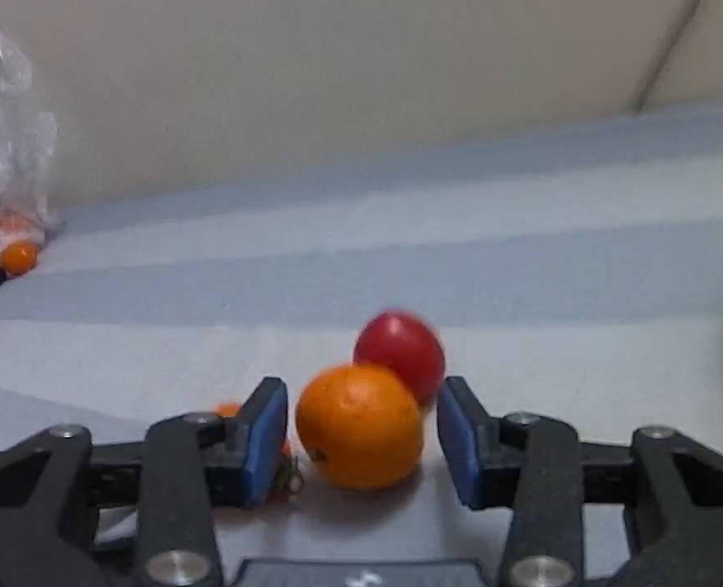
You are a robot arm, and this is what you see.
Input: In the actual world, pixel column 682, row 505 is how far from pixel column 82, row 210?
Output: 55.5 cm.
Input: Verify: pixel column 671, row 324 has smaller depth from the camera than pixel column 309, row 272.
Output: Yes.
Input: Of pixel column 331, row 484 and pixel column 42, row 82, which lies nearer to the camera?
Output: Pixel column 331, row 484.
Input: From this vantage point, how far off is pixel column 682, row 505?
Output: 6.7 cm.
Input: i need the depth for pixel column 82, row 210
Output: 52.6 cm.
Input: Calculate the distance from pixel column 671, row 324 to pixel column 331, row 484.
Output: 11.7 cm.
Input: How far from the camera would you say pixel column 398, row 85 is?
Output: 36.5 cm.
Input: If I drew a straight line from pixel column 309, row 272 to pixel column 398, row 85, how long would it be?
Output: 14.6 cm.
